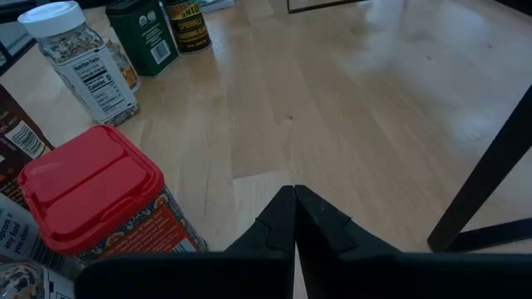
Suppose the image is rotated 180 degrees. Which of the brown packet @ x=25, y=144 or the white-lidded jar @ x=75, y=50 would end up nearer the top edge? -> the brown packet
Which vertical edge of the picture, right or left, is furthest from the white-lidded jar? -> right
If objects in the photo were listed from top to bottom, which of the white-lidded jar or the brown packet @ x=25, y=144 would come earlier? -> the white-lidded jar
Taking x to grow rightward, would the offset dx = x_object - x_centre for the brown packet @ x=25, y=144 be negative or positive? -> negative
